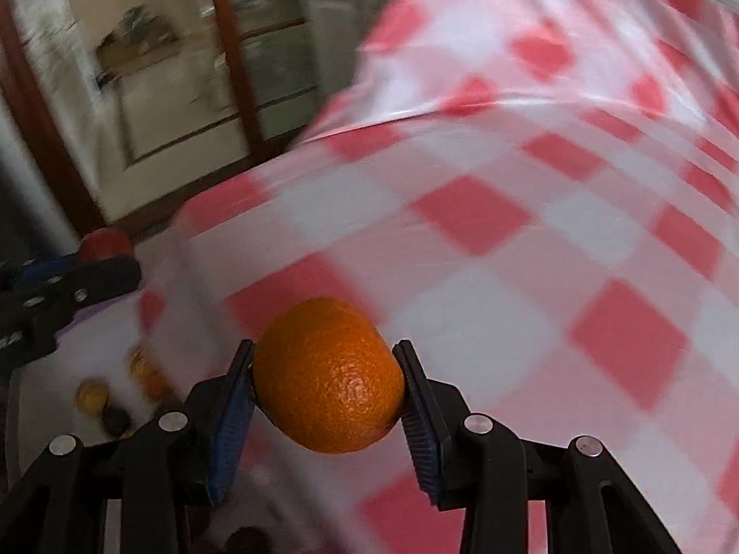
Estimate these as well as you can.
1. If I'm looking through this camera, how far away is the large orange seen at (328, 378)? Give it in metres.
Estimated at 0.089 metres.
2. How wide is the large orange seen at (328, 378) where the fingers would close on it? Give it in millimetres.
About 36 millimetres.
